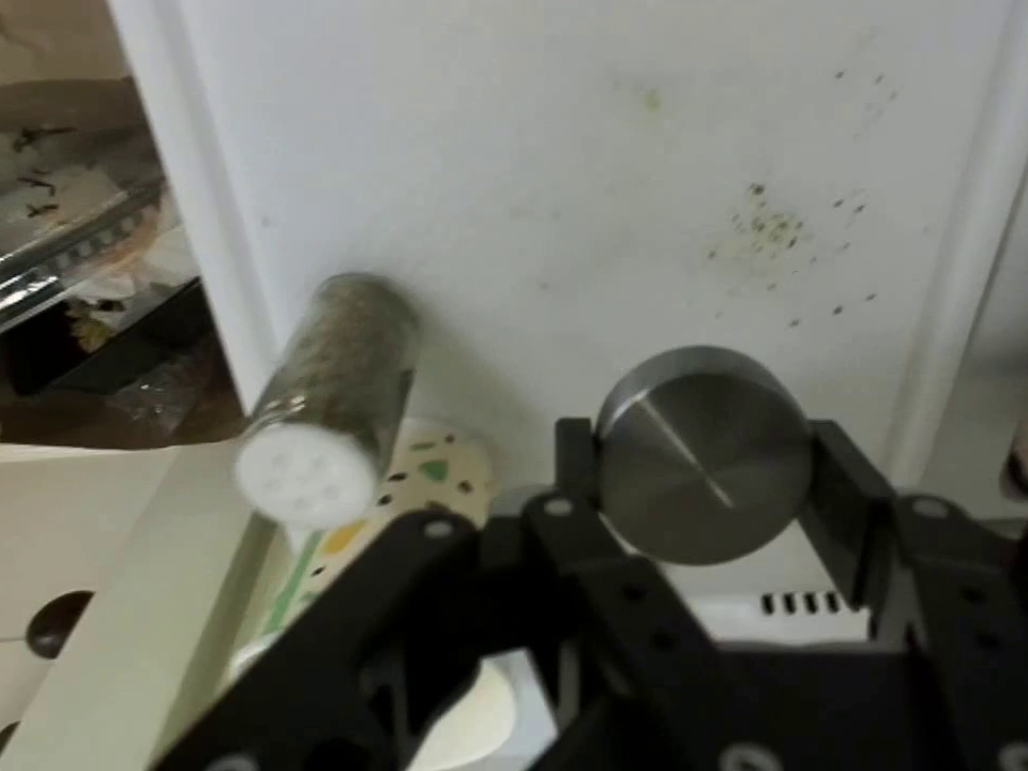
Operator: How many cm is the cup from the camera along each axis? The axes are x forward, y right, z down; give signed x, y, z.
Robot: (29.6, -4.3, 3.1)
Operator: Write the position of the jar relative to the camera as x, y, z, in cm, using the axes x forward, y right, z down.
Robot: (23.4, -6.2, -0.5)
